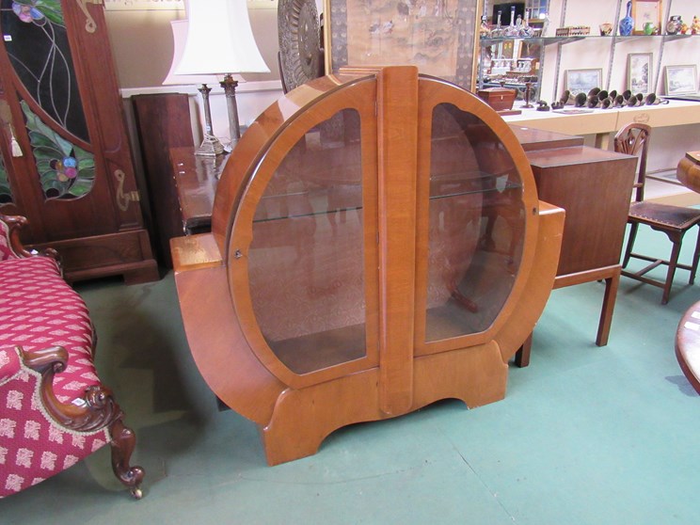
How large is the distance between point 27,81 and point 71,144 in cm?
33

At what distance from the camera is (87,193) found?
2635 millimetres

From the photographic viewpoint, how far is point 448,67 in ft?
6.18

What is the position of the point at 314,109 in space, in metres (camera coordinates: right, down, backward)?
(-0.09, -0.38, -1.20)

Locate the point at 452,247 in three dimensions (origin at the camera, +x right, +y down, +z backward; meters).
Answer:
(0.34, -0.05, -1.64)

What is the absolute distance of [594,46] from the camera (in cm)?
367

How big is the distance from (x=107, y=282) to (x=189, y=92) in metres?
1.24

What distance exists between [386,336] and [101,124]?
197cm

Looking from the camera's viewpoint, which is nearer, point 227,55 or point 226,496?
point 226,496

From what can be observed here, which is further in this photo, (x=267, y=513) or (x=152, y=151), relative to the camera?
(x=152, y=151)

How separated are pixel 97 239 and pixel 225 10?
154cm

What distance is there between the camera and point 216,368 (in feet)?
4.53

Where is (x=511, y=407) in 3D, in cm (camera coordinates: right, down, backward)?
(59, 53, -179)

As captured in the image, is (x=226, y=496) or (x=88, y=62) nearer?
(x=226, y=496)

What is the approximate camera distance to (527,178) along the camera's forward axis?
1479mm

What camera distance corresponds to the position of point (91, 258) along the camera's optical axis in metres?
2.72

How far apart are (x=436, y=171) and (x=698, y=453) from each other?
1.24m

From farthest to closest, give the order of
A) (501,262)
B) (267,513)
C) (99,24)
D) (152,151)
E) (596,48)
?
(596,48), (152,151), (99,24), (501,262), (267,513)

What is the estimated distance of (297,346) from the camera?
1525 millimetres

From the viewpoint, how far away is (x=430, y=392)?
5.56 feet

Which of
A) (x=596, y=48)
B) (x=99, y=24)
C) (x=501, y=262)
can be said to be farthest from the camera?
(x=596, y=48)

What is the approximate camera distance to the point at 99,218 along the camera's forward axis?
8.84 feet

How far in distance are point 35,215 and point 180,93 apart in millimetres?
1017
